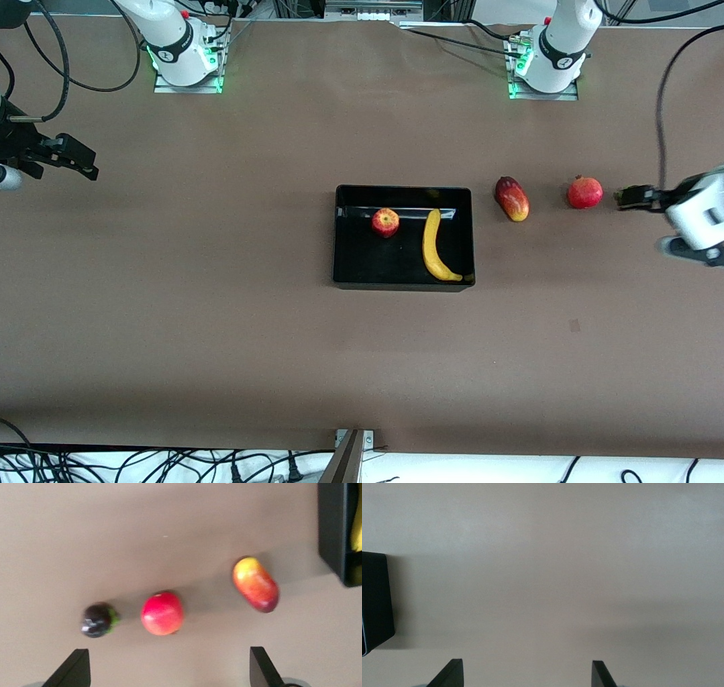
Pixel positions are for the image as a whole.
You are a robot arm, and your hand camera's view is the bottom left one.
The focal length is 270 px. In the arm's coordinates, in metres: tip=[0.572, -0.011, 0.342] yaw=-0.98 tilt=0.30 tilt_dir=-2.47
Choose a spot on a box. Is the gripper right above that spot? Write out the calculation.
Box: pixel (332, 506)
Spot straight below the gripper: (177, 512)
Error right in the image: about 0.252 m
Error up in the image: about 0.019 m
Image right, in the arm's axes = (cos(yaw), sin(yaw)) = (cos(-0.98), sin(-0.98)) = (0.557, -0.830)
Image up, in the arm's axes = (-sin(yaw), cos(yaw)) = (0.830, 0.557)
Move = error right * image right + error up * image up = 0.252 * (0.557, -0.830) + 0.019 * (0.830, 0.557) = (0.156, -0.199) m
Goal = tip + move = (0.572, -0.011) + (0.156, -0.199) = (0.728, -0.210) m
Length of the move = sqrt(0.156^2 + (-0.199)^2) = 0.253 m
Lined up (within 0.02 m)? 0.253 >= 0.02, so no
